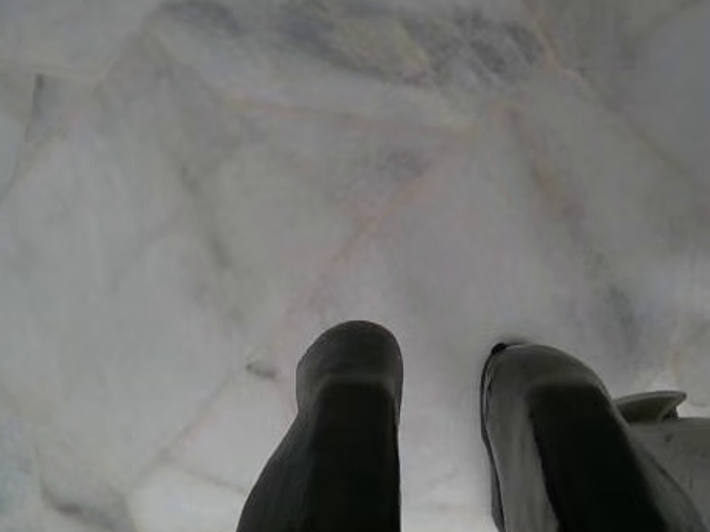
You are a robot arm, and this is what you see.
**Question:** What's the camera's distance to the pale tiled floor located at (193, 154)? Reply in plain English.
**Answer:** 66.2cm.

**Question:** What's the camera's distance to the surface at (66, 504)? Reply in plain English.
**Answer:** 67.8cm.

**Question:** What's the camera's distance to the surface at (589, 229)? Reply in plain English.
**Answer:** 61.0cm.

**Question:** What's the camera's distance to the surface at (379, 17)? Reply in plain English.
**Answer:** 63.8cm.

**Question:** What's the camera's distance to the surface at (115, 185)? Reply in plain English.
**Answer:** 67.4cm.

